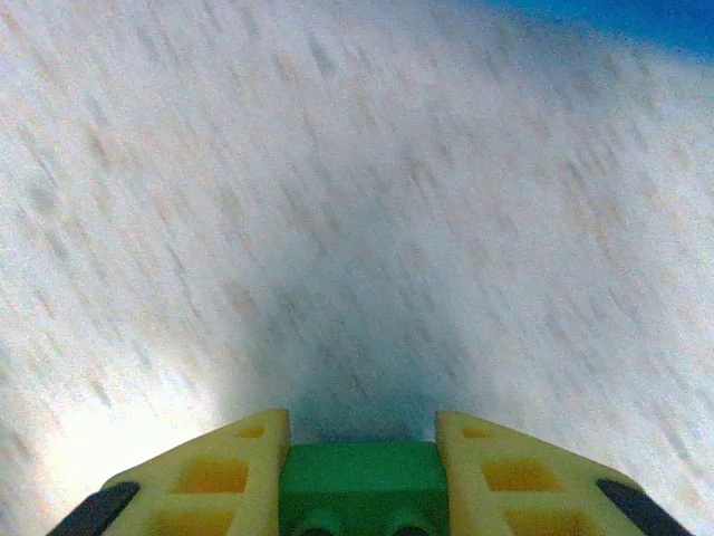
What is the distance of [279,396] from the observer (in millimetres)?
98

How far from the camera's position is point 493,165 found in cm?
9.4

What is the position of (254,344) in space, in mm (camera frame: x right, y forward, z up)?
(-23, 95, -16)

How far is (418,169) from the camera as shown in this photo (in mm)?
93

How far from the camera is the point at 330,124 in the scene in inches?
3.54

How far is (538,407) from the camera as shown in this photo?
0.103 m

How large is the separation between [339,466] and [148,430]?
4.9cm

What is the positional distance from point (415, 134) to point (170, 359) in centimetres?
7.1

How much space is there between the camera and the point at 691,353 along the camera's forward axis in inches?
4.09

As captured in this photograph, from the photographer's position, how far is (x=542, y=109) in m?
0.093

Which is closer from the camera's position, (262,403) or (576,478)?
(576,478)

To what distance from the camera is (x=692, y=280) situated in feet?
0.332

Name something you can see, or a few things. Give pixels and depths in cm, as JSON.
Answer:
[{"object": "green lego", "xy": [363, 482], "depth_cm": 7.0}, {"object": "blurred speckled table", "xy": [335, 223], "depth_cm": 9.3}]

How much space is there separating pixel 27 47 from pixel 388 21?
0.232 ft

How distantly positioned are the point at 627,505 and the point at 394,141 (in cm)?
7.3

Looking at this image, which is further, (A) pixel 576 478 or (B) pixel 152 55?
(B) pixel 152 55

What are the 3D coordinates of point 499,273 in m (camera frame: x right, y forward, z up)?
(0.031, 0.097, 0.000)
